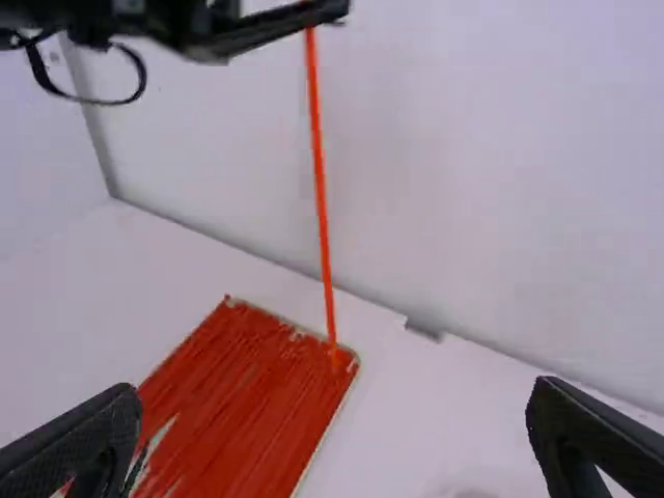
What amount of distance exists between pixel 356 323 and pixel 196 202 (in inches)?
16.36

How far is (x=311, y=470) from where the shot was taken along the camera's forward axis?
514 mm

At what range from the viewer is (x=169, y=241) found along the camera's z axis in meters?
0.823

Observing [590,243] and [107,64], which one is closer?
[590,243]

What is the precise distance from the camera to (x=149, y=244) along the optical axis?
808mm

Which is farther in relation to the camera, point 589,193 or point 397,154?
point 397,154

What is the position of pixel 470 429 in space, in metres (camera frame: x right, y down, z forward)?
(0.196, 0.250, 0.577)

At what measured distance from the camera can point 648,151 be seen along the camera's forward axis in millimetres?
464

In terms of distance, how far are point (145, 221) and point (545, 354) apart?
810mm

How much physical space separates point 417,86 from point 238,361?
0.468 metres

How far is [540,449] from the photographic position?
9.1 cm

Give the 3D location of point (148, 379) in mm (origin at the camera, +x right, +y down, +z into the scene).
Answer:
(-264, 180, 579)

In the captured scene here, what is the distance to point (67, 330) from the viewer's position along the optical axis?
25.03 inches

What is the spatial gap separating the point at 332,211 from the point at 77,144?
535mm

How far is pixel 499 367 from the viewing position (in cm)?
66.3

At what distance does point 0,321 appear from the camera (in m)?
0.637

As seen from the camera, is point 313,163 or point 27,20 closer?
point 27,20
